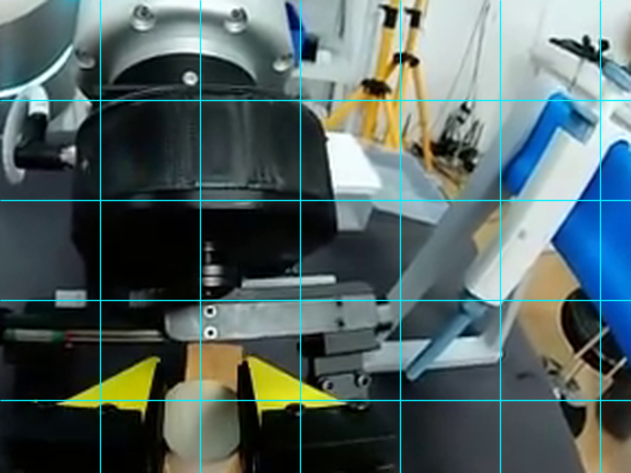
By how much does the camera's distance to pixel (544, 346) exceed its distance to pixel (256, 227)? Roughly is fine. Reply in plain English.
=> Pixel (544, 346) is farther by 1.5 m.
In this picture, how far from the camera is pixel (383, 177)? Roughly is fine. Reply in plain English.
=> It's roughly 0.6 m from the lens.
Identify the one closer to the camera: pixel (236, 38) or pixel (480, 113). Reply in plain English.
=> Pixel (236, 38) is closest.
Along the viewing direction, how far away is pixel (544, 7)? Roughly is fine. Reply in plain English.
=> It's 2.2 m away.
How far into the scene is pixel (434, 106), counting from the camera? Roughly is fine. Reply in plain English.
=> Depth: 2.5 m.
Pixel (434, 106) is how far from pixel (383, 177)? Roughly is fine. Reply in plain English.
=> My estimate is 2.1 m.
